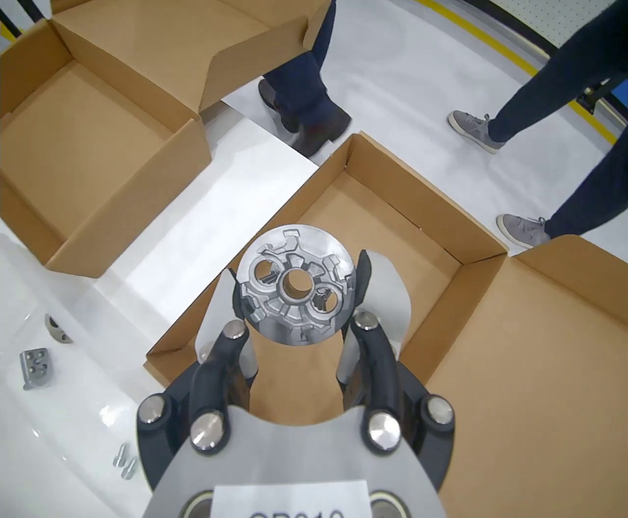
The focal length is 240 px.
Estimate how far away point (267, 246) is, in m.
0.110
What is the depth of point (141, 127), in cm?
31.9
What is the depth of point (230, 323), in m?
0.090
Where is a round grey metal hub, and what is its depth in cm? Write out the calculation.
Position in the image: (306, 312)
Edge pixels: (287, 225), (308, 344)
Size in the image = sqrt((308 - 287)**2 + (344 - 225)**2) = 121 px
Real size ~ 5.6 cm
Distance = focal length * real size / size in the image = 240 * 5.6 / 121 = 11.1 cm
